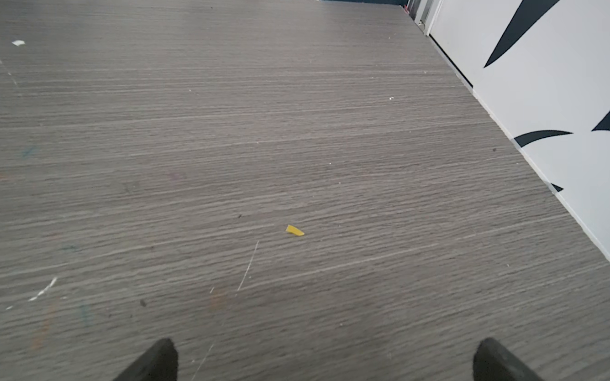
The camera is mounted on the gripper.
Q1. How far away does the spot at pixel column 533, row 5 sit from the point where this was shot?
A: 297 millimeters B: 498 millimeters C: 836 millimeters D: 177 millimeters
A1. A

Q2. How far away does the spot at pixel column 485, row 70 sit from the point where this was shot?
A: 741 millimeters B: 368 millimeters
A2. B

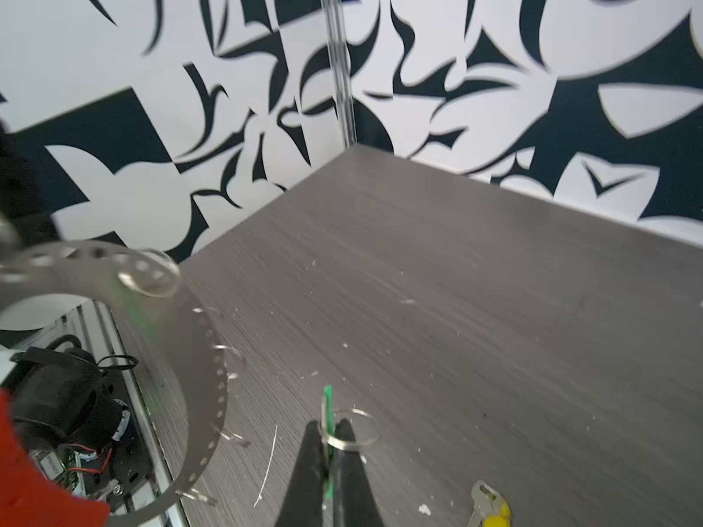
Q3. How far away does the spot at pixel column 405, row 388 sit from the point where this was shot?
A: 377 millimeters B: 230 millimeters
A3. A

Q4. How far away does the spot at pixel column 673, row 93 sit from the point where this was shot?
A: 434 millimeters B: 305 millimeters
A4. A

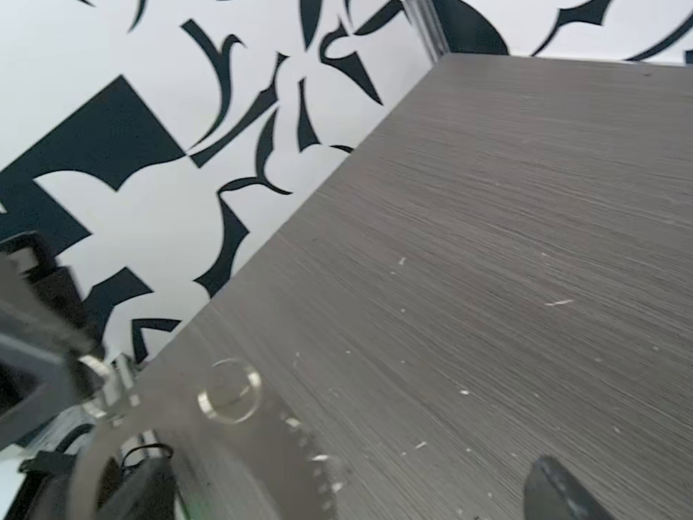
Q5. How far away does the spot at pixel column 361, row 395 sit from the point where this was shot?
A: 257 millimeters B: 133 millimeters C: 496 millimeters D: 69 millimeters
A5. C

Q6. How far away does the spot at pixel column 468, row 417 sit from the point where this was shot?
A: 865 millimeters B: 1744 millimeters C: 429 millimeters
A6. C

